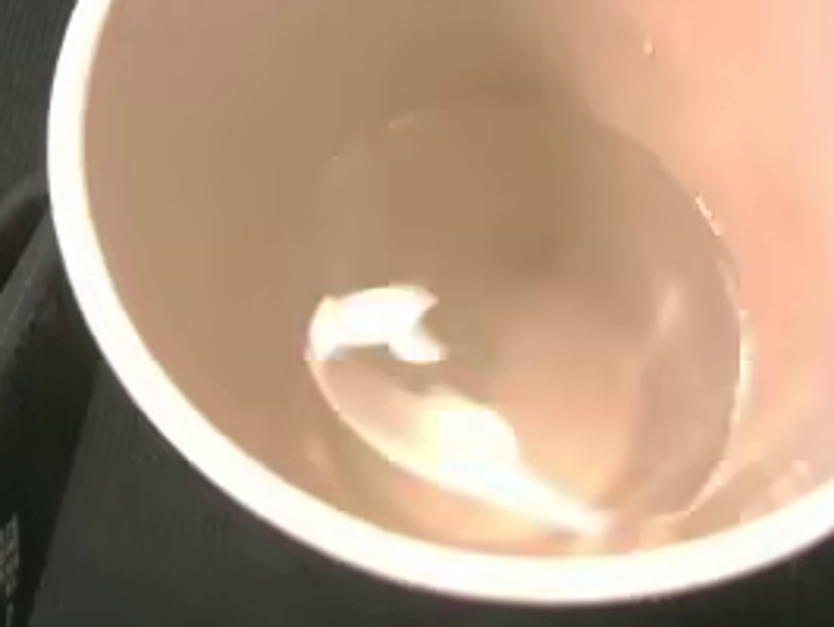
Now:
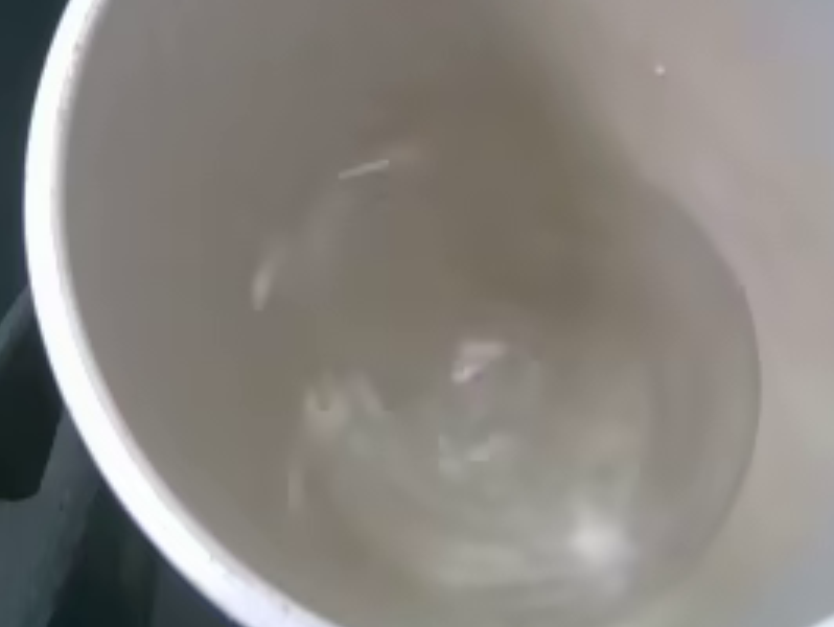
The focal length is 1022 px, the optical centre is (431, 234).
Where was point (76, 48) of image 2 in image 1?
moved
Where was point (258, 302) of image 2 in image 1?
moved
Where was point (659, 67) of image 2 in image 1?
moved
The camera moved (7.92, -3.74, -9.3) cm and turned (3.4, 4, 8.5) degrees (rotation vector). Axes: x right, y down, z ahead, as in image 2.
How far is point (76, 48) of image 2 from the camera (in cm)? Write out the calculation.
In image 1: it moved, so can't triangulate
Depth by eye ≈ 7.9 cm
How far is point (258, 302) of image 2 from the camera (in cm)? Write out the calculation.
In image 1: it moved, so can't triangulate
Depth by eye ≈ 12.1 cm
